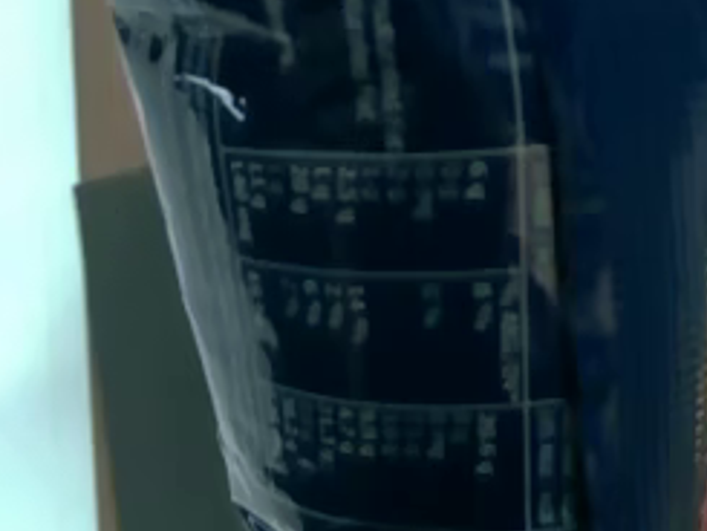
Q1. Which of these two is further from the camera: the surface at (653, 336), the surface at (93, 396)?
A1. The surface at (93, 396)

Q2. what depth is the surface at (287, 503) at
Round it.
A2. 6 centimeters

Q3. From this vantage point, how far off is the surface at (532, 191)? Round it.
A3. 5 centimeters

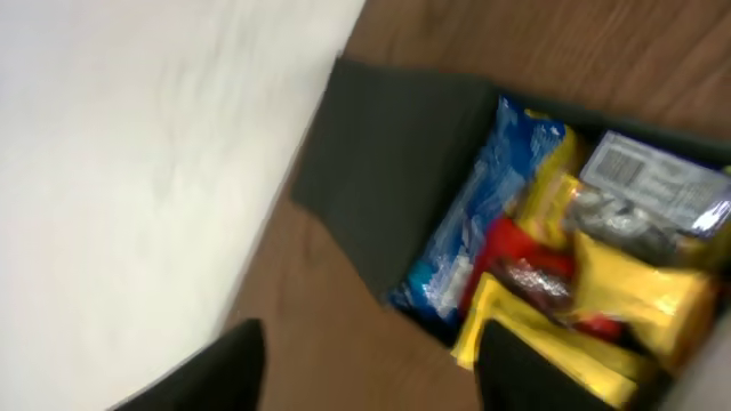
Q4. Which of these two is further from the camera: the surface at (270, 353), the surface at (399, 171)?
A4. The surface at (270, 353)

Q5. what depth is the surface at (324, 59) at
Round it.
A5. 47 centimeters

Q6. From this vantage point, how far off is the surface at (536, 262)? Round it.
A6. 27 centimeters

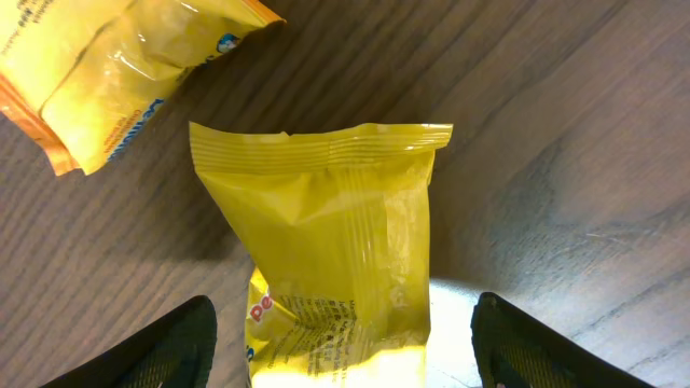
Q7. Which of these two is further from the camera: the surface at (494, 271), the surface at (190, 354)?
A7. The surface at (494, 271)

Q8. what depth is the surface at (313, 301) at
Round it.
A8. 9 centimeters

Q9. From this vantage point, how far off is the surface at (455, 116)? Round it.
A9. 10 centimeters

